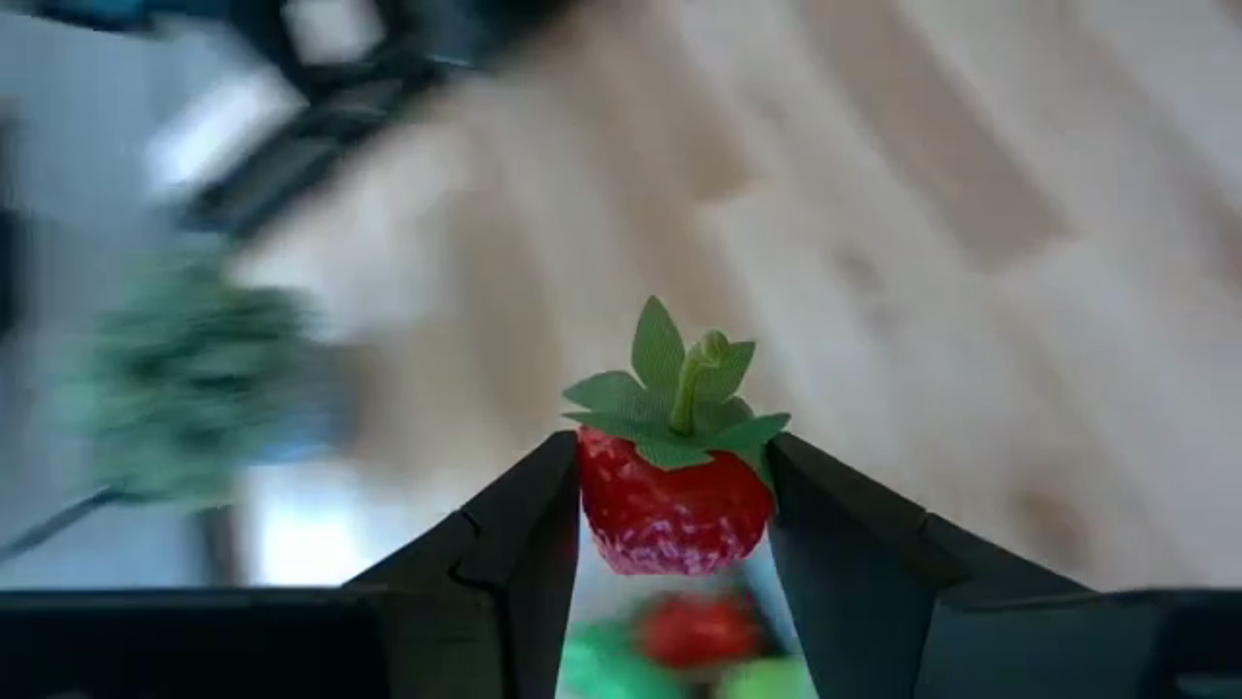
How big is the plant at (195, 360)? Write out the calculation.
True size ≈ 13.5 cm
Edges: (120, 490), (239, 287)
Apparent size = √((239 - 120)² + (490 - 287)²) = 235 px
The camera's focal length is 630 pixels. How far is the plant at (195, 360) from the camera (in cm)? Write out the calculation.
Depth = focal length · true size / apparent size = 630 · 13.5 / 235 = 36.2 cm
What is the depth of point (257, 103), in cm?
52.8
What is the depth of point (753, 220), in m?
0.327
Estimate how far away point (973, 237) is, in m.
0.282
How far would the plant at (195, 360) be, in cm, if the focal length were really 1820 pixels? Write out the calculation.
Depth = focal length · true size / apparent size = 1820 · 13.5 / 235 = 104.6 cm
